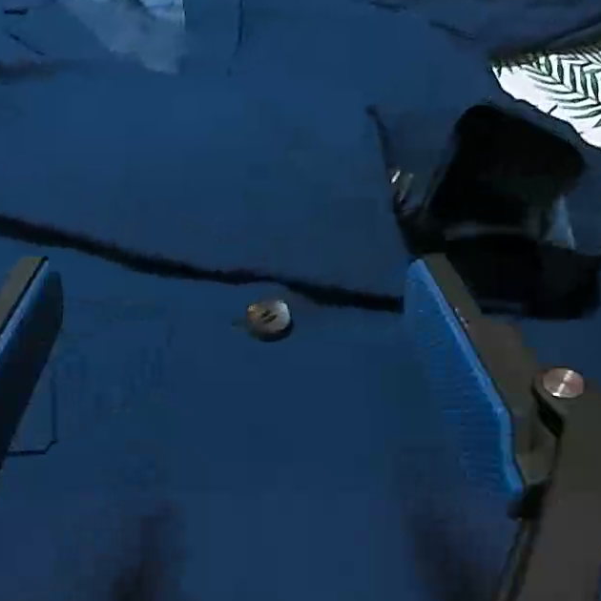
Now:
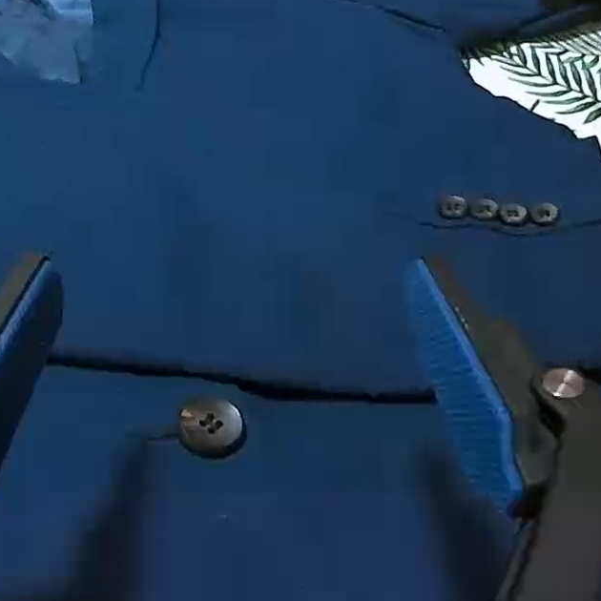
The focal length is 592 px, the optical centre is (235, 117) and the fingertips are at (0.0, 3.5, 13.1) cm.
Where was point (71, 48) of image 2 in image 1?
[169, 45]
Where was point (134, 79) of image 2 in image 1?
[222, 72]
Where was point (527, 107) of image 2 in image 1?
[544, 111]
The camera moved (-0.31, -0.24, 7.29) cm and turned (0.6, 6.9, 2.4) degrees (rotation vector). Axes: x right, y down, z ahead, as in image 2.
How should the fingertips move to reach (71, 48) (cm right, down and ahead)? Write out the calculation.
Match in image 1: (169, 45)
Lens distortion: too large to triangulate
Estimated depth ≈ 35.1 cm
Right of the camera ≈ -10.0 cm
Down from the camera ≈ -4.3 cm
From the fingertips = (right, down, depth) − fingertips = (-10.0, -4.3, 35.1) − (0.0, 3.5, 13.1) = (-10.0, -7.8, 22.0) cm
Between the fingers? no
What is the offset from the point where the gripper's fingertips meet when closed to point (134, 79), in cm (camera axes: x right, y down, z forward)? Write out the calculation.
Match in image 1: (222, 72)
Lens distortion: too large to triangulate
Estimated depth ≈ 32.4 cm
Right of the camera = (x − centre x) × depth / focal length = (134 − 235) × 32.4 / 592 = -5.5 cm
Down from the camera = (y − centre y) × depth / focal length = (79 − 117) × 32.4 / 592 = -2.1 cm
From the fingertips = (right, down, depth) − fingertips = (-5.5, -2.1, 32.4) − (0.0, 3.5, 13.1) = (-5.5, -5.6, 19.3) cm
Between the fingers? no
